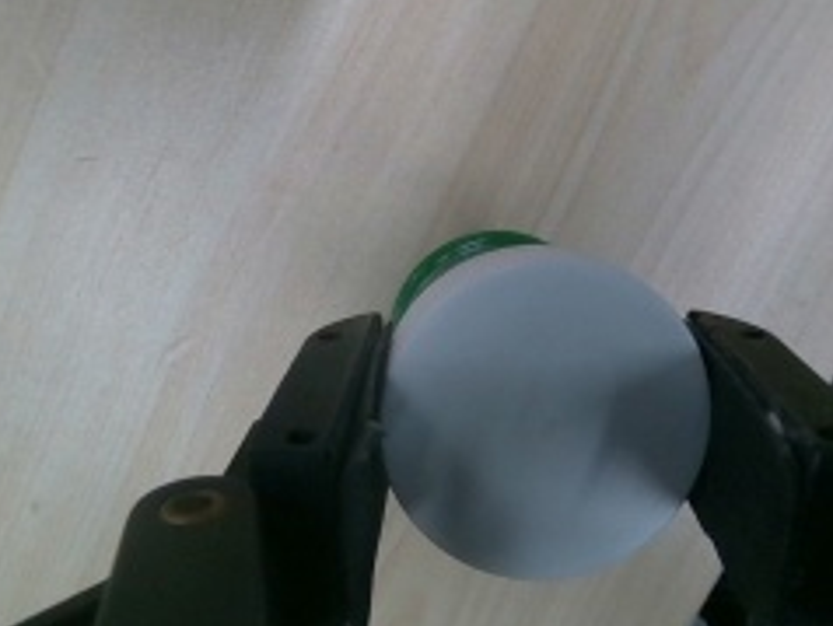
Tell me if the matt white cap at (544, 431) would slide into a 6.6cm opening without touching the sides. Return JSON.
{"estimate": true}
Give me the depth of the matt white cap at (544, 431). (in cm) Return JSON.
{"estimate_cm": 9.1}
